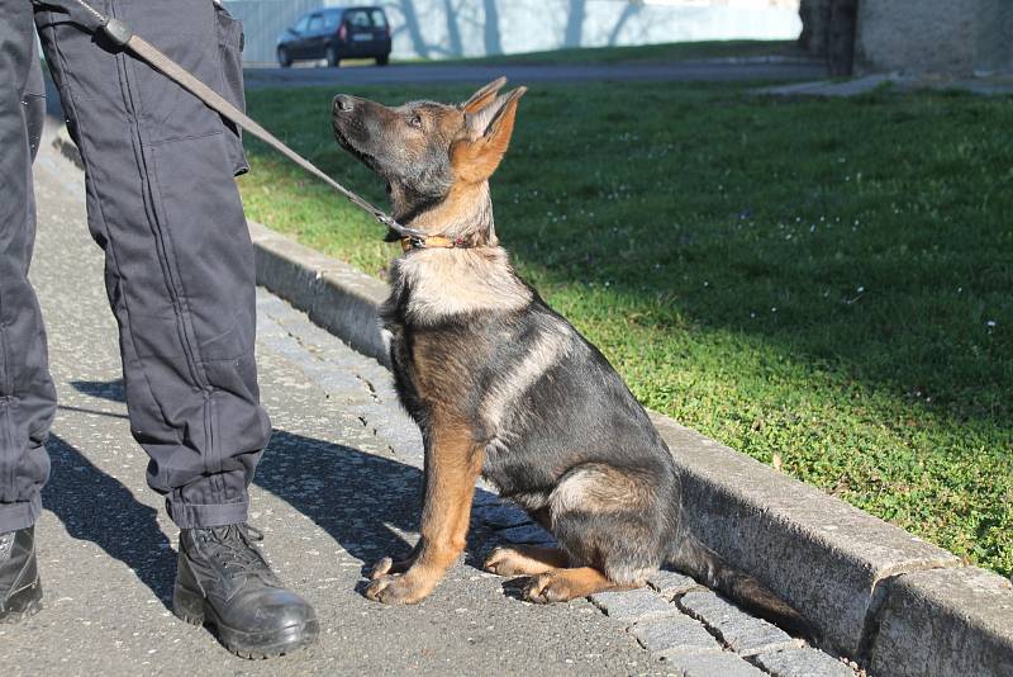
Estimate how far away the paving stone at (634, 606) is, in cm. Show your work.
Edge pixels: (592, 597), (677, 611)
Actual size ≈ 23.1 cm
Apparent size = √((677 - 592)² + (611 - 597)²) = 86 px
Focal length ≈ 1230 px
Depth = focal length × actual size / apparent size = 1230 × 23.1 / 86 = 330.4 cm
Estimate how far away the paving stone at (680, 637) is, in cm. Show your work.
Edge pixels: (630, 628), (719, 646)
Actual size ≈ 22.9 cm
Apparent size = √((719 - 630)² + (646 - 628)²) = 91 px
Depth = focal length × actual size / apparent size = 1230 × 22.9 / 91 = 309.5 cm
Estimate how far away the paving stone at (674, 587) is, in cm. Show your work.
Edge pixels: (649, 580), (699, 586)
Actual size ≈ 13.9 cm
Apparent size = √((699 - 649)² + (586 - 580)²) = 50 px
Depth = focal length × actual size / apparent size = 1230 × 13.9 / 50 = 341.9 cm
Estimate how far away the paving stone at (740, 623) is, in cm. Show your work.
Edge pixels: (690, 590), (795, 646)
Actual size ≈ 30.1 cm
Apparent size = √((795 - 690)² + (646 - 590)²) = 119 px
Depth = focal length × actual size / apparent size = 1230 × 30.1 / 119 = 311.1 cm
